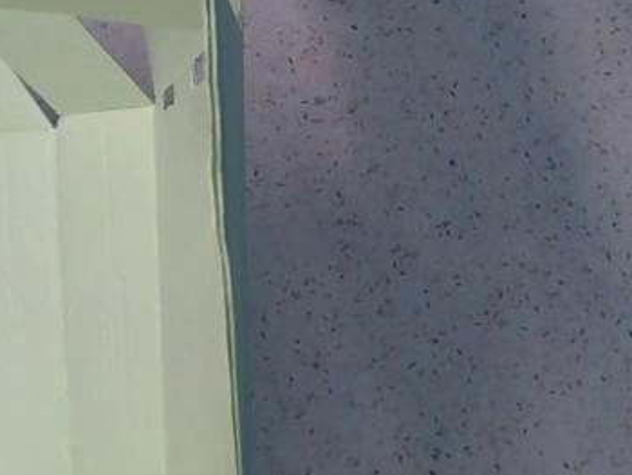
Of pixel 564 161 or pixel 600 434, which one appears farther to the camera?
pixel 564 161

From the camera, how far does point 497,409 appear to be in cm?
29.3

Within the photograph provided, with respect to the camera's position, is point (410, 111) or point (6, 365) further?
point (410, 111)

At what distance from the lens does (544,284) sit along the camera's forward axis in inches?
12.16

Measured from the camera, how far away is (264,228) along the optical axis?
0.964 feet

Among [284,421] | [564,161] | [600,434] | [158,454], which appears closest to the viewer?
[158,454]

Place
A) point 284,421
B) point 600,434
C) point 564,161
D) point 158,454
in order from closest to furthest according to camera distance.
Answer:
1. point 158,454
2. point 284,421
3. point 600,434
4. point 564,161

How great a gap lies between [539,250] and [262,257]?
0.386 ft

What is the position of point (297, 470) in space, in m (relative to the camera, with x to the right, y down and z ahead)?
(-0.008, 0.091, 0.274)

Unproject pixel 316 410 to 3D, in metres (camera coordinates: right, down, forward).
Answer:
(0.000, 0.069, 0.281)

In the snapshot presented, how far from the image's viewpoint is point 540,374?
30.0 centimetres

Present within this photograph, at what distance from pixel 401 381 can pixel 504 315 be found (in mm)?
52

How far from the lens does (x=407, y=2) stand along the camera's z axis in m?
0.329

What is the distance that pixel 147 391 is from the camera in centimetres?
21.6

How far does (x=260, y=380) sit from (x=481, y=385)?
0.090 meters

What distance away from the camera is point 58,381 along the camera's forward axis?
0.225m

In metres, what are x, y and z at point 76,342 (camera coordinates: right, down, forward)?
(-0.078, 0.034, 0.223)

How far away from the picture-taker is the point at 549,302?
307mm

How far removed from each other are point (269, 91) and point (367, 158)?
0.051 meters

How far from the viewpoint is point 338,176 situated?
30.5 centimetres

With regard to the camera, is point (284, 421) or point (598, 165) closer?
point (284, 421)

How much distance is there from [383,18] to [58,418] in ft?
0.720

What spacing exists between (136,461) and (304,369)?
86mm
